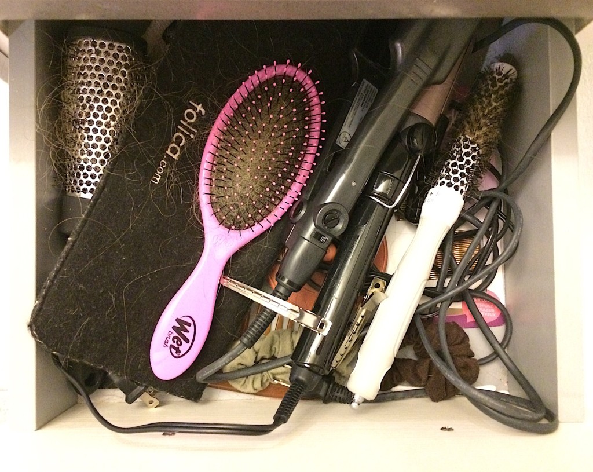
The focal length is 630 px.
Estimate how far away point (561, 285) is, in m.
0.391
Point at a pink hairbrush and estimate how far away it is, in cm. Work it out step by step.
Location: (240, 194)
Edges: (162, 377), (299, 64)
Size in the image = sqrt((299 - 162)^2 + (377 - 64)^2) = 342 px
True size: about 23.0 cm
Distance = focal length * true size / size in the image = 630 * 23.0 / 342 = 42.4 cm
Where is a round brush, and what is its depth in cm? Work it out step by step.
Location: (435, 226)
Edges: (354, 406), (505, 65)
Size in the image = sqrt((505 - 354)^2 + (406 - 65)^2) = 373 px
True size: about 24.9 cm
Distance = focal length * true size / size in the image = 630 * 24.9 / 373 = 42.1 cm
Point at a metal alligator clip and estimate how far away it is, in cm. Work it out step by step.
Location: (279, 306)
Edges: (220, 278), (328, 329)
Size in the image = sqrt((328 - 220)^2 + (329 - 278)^2) = 119 px
True size: about 7.6 cm
Distance = focal length * true size / size in the image = 630 * 7.6 / 119 = 40.2 cm
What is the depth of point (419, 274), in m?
0.417
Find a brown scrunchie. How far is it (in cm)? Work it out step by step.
Location: (428, 368)
Edges: (380, 384), (471, 350)
Size in the image = sqrt((471 - 380)^2 + (384 - 350)^2) = 97 px
True size: about 6.8 cm
Distance = focal length * true size / size in the image = 630 * 6.8 / 97 = 44.2 cm
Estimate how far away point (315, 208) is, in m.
0.410
